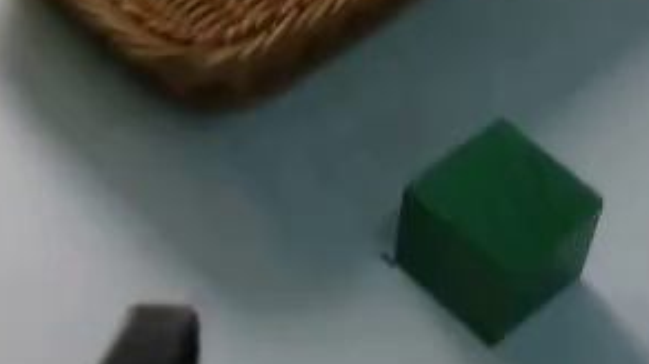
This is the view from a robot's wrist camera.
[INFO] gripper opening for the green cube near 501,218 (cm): 6.5
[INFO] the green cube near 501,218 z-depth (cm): 45.6
